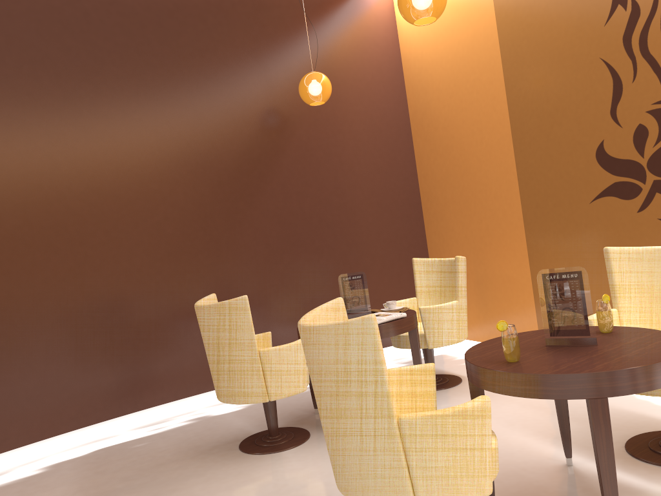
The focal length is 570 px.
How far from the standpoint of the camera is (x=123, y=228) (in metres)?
4.75

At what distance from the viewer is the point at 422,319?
4.34m

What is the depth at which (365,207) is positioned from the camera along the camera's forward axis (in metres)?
5.90

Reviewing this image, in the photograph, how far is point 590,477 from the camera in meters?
2.68

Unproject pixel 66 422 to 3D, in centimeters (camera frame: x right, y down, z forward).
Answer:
(-201, 133, 437)

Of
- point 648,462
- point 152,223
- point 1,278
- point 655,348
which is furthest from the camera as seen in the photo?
point 152,223

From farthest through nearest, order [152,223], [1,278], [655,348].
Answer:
[152,223], [1,278], [655,348]

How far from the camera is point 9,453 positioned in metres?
4.18

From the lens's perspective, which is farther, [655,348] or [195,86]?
[195,86]

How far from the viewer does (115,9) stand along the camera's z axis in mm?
4842

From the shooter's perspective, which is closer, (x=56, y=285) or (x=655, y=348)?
(x=655, y=348)

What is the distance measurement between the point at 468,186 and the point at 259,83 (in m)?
2.22

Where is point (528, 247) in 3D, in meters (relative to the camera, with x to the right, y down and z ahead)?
(1.65, -0.01, 4.75)

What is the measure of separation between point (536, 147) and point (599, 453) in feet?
9.86

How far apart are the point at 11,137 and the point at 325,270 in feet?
9.55

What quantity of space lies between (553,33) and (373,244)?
2.59 meters

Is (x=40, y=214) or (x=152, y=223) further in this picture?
(x=152, y=223)

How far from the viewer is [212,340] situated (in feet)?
11.6

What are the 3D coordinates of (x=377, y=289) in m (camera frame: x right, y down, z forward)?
(0.49, 0.43, 5.91)

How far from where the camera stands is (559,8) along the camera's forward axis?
4.14 metres

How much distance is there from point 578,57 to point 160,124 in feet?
11.1

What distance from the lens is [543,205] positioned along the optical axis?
4.54 meters

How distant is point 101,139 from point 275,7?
2.18m
